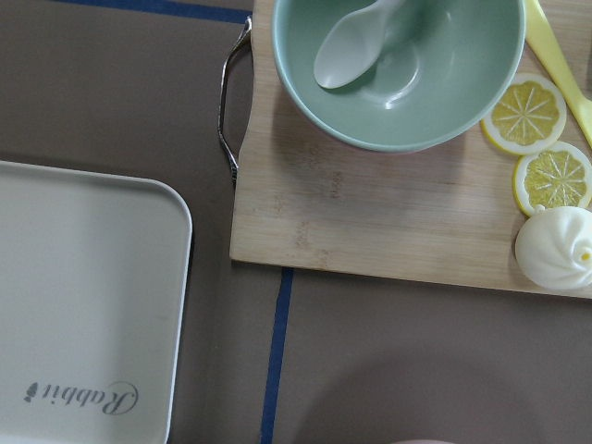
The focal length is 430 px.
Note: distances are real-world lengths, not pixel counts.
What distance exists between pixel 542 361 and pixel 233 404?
0.240 meters

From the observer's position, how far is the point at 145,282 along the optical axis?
1.070 feet

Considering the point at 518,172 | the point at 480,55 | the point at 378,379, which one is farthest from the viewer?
the point at 378,379

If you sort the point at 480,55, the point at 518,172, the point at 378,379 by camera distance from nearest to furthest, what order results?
1. the point at 480,55
2. the point at 518,172
3. the point at 378,379

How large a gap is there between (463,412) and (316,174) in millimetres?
215

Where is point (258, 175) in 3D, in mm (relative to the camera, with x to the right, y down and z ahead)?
(-28, -33, 310)

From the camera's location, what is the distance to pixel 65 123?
320mm

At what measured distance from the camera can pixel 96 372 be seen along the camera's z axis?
0.329m

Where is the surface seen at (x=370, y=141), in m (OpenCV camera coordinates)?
(0.041, -0.044, 0.238)

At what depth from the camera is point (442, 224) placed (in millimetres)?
311

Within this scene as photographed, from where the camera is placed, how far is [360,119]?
0.897 feet

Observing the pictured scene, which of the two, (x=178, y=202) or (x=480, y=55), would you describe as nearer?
(x=480, y=55)

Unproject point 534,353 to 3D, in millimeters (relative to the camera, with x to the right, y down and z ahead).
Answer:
(181, 102, 327)

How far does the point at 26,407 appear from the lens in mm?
331

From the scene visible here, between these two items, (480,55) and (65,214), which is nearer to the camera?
(480,55)

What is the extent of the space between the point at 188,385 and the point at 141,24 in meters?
0.274

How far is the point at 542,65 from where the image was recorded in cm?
30.3

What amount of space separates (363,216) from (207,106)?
142 mm

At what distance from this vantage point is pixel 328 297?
1.068ft

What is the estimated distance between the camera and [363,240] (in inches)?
12.29

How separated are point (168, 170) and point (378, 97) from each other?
16.2 centimetres

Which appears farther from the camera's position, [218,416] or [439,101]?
[218,416]

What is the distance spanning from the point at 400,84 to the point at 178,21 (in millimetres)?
170
